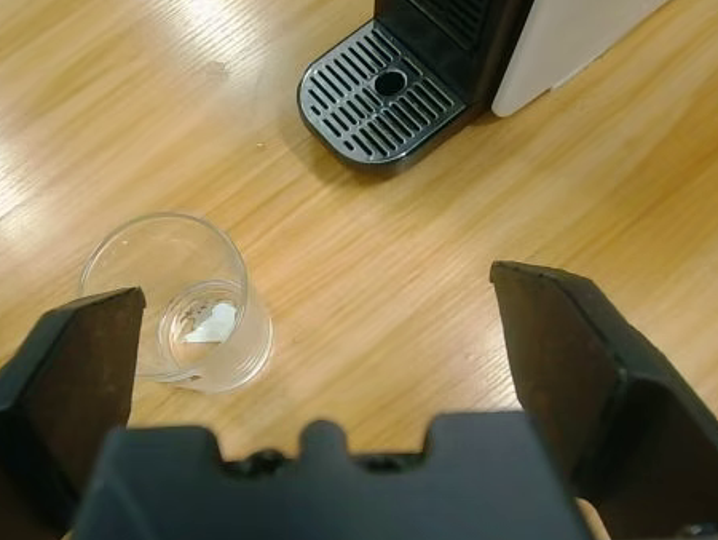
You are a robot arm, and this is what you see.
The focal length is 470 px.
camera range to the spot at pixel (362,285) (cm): 27.7
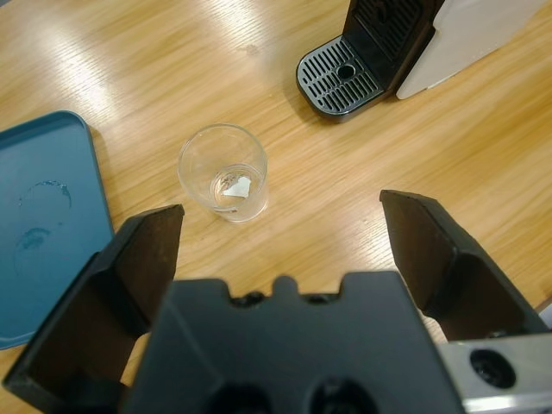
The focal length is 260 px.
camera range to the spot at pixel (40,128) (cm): 29.1
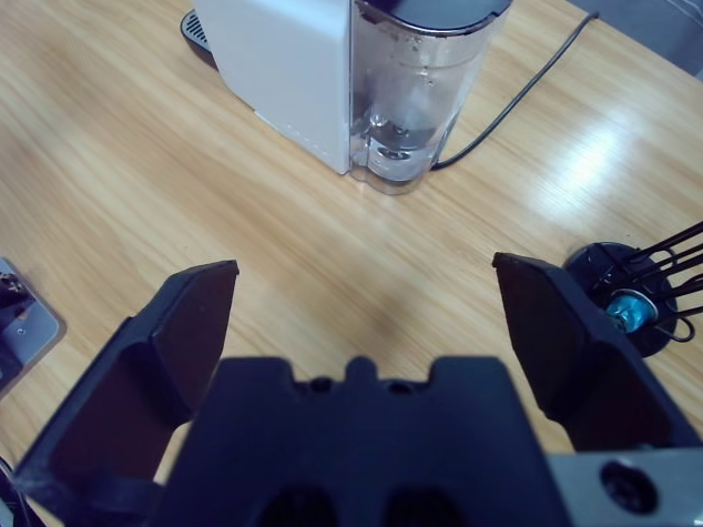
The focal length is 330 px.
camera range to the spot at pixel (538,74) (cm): 39.6
